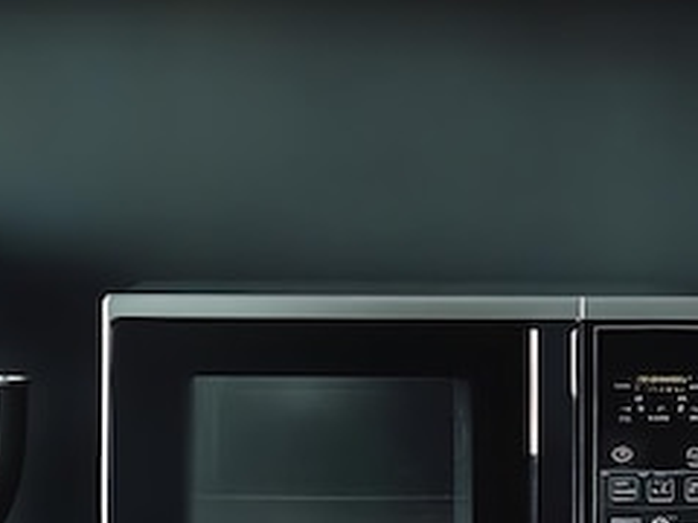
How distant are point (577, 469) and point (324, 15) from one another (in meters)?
0.60

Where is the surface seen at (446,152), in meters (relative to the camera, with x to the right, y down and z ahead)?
(0.10, -0.11, 2.47)

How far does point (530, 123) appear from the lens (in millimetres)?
2469

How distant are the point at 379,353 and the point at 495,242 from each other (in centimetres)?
36

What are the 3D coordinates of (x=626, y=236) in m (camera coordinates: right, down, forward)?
(0.28, -0.03, 2.47)

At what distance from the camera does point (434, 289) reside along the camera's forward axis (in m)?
2.29

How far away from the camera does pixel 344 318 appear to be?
2.13 meters

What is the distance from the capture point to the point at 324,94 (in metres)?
2.47

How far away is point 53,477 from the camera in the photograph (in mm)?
2460

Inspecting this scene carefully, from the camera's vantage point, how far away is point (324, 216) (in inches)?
97.1

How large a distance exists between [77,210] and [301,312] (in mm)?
425

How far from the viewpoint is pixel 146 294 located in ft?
7.00

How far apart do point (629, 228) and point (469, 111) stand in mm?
201

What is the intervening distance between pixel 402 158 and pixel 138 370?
46 centimetres

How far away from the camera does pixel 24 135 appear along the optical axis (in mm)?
2469

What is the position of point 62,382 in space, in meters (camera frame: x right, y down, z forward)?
(-0.29, 0.12, 2.46)

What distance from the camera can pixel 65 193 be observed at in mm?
2468

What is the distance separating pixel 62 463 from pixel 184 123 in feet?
1.20
